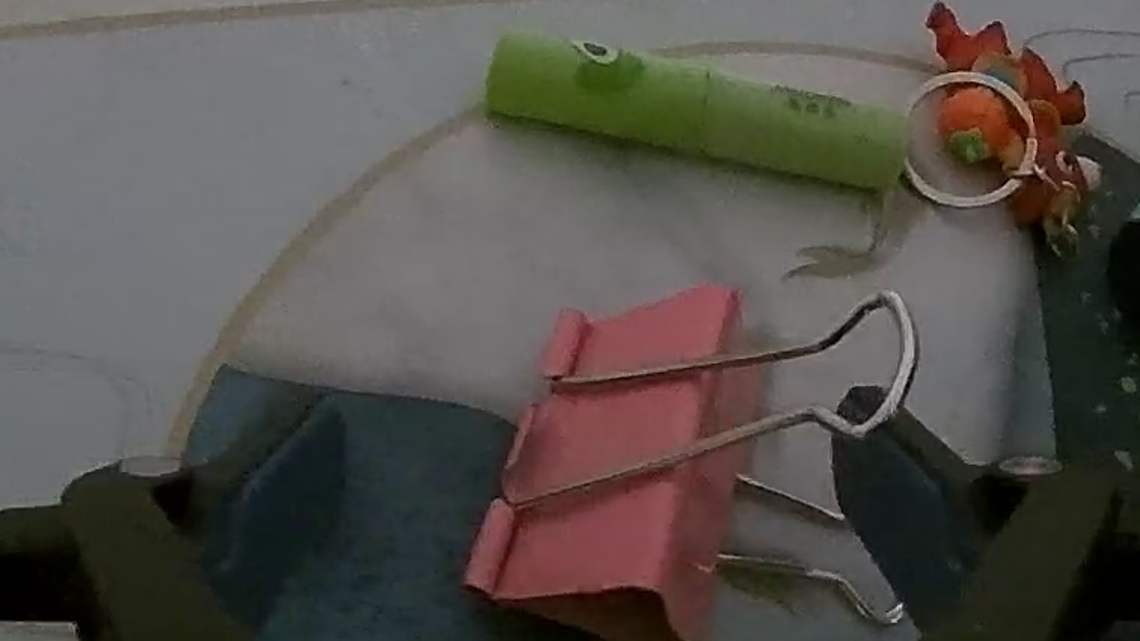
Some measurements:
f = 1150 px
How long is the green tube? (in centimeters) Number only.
8
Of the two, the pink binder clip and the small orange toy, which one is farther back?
small orange toy
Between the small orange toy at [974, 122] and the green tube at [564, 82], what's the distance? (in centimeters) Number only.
8
